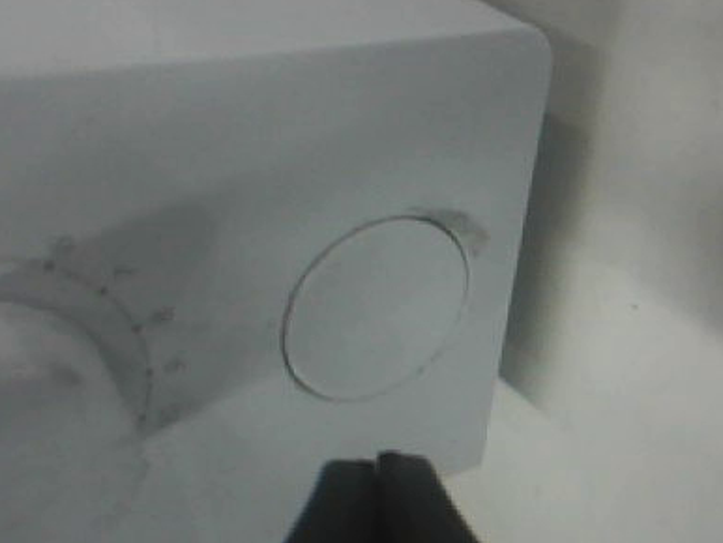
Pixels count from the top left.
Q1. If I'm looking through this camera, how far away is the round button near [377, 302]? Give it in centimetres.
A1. 14.9

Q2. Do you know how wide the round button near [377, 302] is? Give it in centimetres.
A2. 3.4

